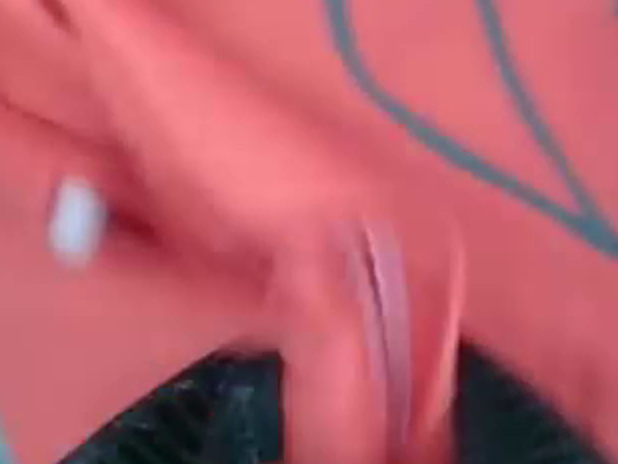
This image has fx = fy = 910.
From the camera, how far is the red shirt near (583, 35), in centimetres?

11.9 centimetres

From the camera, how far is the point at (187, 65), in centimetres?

12.4 centimetres

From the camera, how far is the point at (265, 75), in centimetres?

12.7 centimetres

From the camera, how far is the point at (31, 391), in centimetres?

14.5 centimetres

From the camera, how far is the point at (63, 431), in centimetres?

14.6 centimetres

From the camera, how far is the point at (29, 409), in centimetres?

14.6 centimetres

